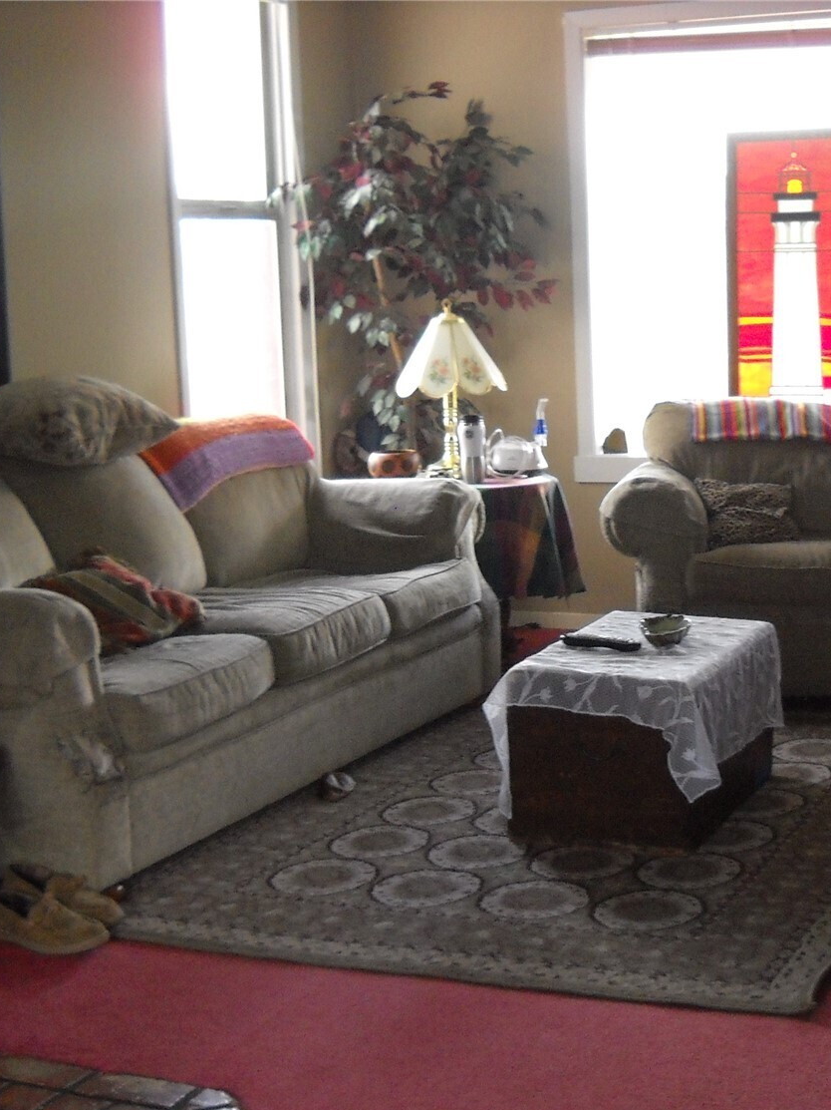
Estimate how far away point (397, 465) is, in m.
5.877
